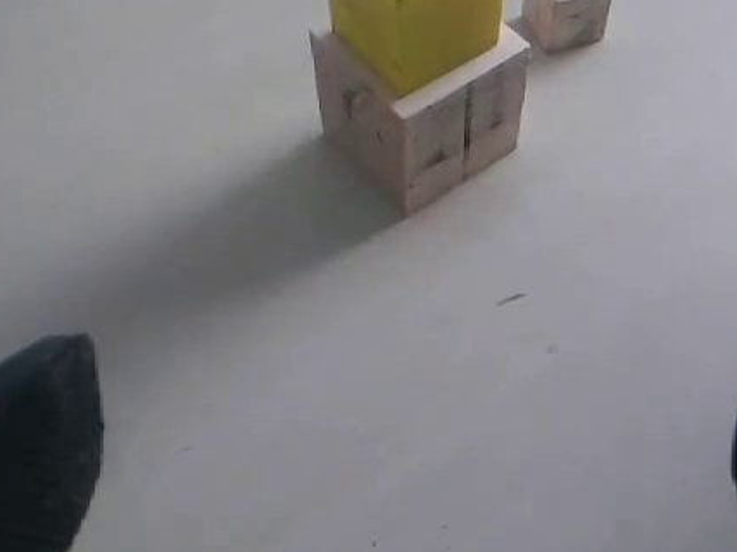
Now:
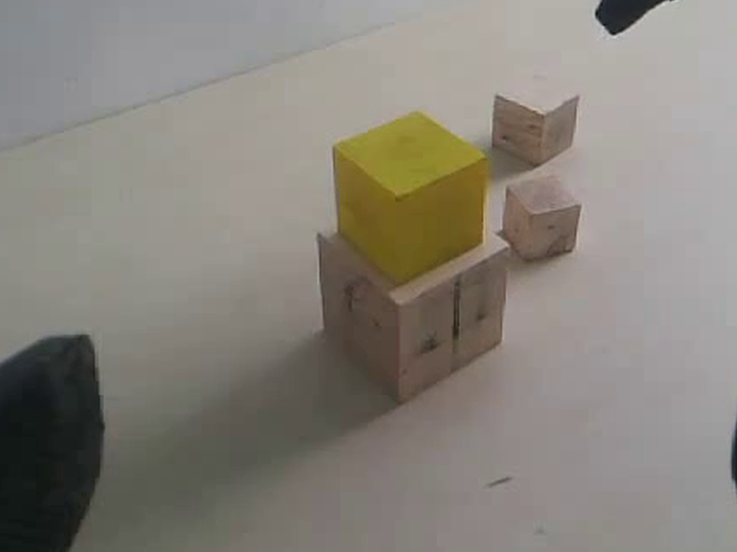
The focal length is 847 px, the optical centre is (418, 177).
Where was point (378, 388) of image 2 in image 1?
[383, 200]
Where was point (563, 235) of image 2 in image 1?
[590, 24]
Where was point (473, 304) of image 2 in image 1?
[487, 111]
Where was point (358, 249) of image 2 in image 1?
[356, 52]
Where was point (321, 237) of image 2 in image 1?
[314, 36]
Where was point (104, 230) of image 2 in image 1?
[76, 16]
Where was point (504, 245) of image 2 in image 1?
[523, 46]
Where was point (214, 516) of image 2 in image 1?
[213, 335]
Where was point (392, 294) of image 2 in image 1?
[396, 106]
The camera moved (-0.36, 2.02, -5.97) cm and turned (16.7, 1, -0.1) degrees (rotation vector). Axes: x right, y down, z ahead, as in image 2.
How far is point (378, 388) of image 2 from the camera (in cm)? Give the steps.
Same point in image 1: (383, 200)
Lens distortion: small
Corrected for the turn = (383, 200) rotated by (-16.7, -1, 0.1) degrees = (366, 456)
Shift in y = 456 - 388 = 68 px
Pixels from centre = 456 - 177 = 279 px
Depth = (focal length × move down - pixels from centre × move ahead) / shift = (847 × 2.02 - 279 × (-5.97)) / 68 = (1710.94 - (-1665.63)) / 68 = 3376.57 / 68 = 49.7 cm
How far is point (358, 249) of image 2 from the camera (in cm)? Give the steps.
Same point in image 1: (356, 52)
Lens distortion: small
Corrected for the turn = (356, 52) rotated by (-16.7, -1, 0.1) degrees = (341, 301)
Shift in y = 301 - 249 = 52 px
Pixels from centre = 301 - 177 = 124 px
Depth = (focal length × move down - pixels from centre × move ahead) / shift = (847 × 2.02 - 124 × (-5.97)) / 52 = (1710.94 - (-740.28)) / 52 = 2451.22 / 52 = 47.1 cm
